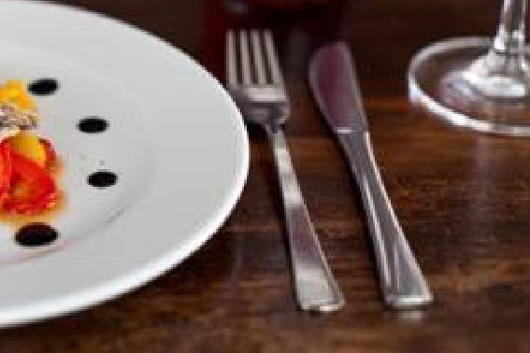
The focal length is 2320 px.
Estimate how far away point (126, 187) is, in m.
0.897
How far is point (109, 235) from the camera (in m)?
0.852
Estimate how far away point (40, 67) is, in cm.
99.3
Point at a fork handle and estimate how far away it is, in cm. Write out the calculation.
Position in the image: (302, 236)
Edge pixels: (272, 126), (322, 311)
Apparent size = √((322 − 272)² + (311 − 126)²) = 192 px
True size ≈ 7.1 cm
Distance = focal length × true size / apparent size = 2320 × 7.1 / 192 = 85.8 cm
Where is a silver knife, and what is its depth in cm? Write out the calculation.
Position in the image: (365, 175)
Edge pixels: (324, 46), (412, 307)
Apparent size = √((412 − 324)² + (307 − 46)²) = 275 px
True size ≈ 11.0 cm
Distance = focal length × true size / apparent size = 2320 × 11.0 / 275 = 92.8 cm
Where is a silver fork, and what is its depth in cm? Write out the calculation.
Position in the image: (273, 117)
Edge pixels: (242, 33), (323, 310)
Apparent size = √((323 − 242)² + (310 − 33)²) = 289 px
True size ≈ 11.9 cm
Distance = focal length × true size / apparent size = 2320 × 11.9 / 289 = 95.5 cm
